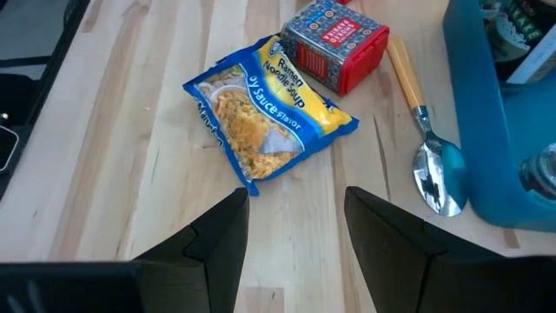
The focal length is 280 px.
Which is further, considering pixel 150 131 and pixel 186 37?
pixel 186 37

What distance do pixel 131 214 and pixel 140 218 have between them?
10mm

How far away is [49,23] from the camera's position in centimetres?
179.7

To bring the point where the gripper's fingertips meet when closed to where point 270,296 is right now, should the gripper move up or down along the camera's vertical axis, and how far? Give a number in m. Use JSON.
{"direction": "down", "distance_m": 0.087}

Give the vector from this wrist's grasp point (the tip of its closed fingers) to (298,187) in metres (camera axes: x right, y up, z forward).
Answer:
(0.008, -0.009, 0.137)

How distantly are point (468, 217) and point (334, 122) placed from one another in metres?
0.13

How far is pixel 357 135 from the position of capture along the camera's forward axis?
262mm

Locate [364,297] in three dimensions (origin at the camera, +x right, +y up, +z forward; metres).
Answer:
(0.063, -0.103, 0.204)

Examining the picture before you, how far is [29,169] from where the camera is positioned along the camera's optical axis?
28.4 centimetres

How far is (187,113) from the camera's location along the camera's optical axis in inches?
11.61

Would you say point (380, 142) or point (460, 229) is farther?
point (380, 142)

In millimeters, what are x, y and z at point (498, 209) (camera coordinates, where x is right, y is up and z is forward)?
(153, -37, 194)

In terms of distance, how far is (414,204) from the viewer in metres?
0.23

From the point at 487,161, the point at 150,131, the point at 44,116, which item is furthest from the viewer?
the point at 44,116

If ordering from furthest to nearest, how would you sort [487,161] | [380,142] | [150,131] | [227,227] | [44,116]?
[44,116], [150,131], [380,142], [487,161], [227,227]

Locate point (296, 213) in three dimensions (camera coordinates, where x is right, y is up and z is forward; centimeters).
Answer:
(1.6, -4.8, 23.7)

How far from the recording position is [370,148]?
255 mm

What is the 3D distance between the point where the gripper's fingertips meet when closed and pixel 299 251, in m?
0.13

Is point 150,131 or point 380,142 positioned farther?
point 150,131

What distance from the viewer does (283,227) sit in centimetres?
23.3

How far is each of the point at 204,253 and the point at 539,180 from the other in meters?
0.22

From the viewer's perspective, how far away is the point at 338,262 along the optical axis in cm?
21.7

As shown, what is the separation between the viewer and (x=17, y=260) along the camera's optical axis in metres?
0.24

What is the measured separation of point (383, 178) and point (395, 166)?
0.053 feet

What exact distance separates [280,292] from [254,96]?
16.3cm

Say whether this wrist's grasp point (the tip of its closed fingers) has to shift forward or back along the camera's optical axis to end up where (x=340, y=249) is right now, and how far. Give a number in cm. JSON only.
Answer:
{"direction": "forward", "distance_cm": 11.1}

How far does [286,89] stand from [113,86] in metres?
0.21
